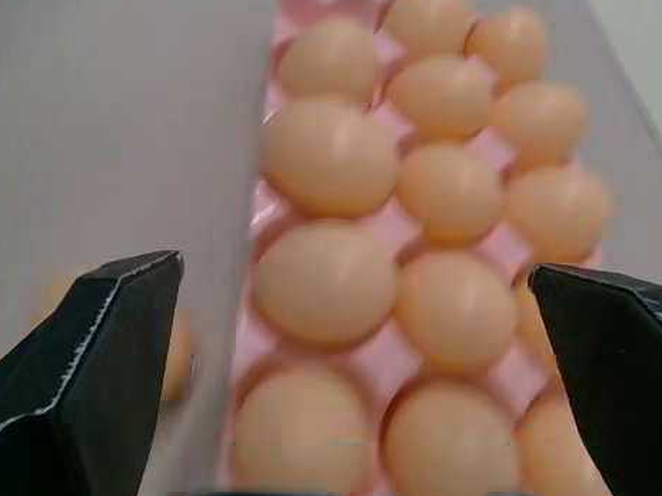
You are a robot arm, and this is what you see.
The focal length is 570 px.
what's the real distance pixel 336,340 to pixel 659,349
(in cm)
I get 11.2 cm.
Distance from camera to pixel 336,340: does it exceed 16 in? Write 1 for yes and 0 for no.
0
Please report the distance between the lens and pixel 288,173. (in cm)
19.4 cm or so.
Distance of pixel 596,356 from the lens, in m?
Its depth is about 0.082 m.
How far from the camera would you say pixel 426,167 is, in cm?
Looks like 20.9 cm.
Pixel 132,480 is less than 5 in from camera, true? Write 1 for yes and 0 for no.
1
